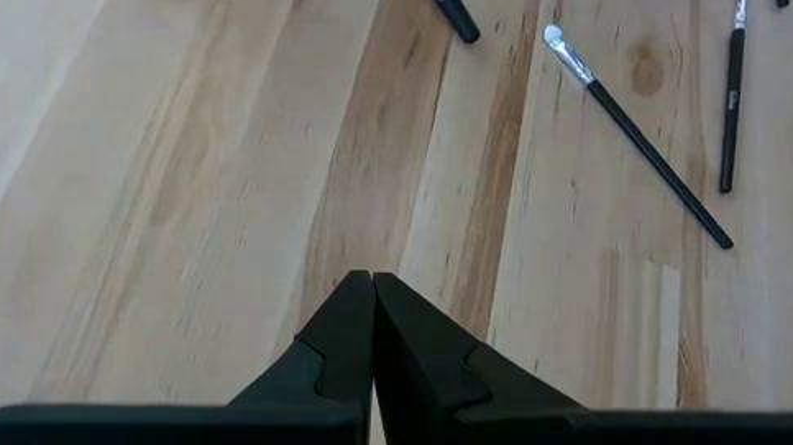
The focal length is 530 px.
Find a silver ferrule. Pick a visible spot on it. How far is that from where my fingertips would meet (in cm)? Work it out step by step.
Where the fingertips would meet: at (379, 301), depth ~ 11.0 cm
Silver ferrule: at (562, 48), depth ~ 28.7 cm
Forward = object depth - fingertip depth = 28.7 - 11.0 = 17.7 cm
Right of the fingertips ~ 11.5 cm
Down from the fingertips ~ -10.6 cm
Distance = sqrt(forward**2 + right**2 + down**2) = sqrt(17.7**2 + 11.5**2 + (-10.6)**2) = 23.6 cm
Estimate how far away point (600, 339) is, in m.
0.24
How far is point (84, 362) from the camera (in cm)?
21.4
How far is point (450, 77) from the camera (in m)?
0.28
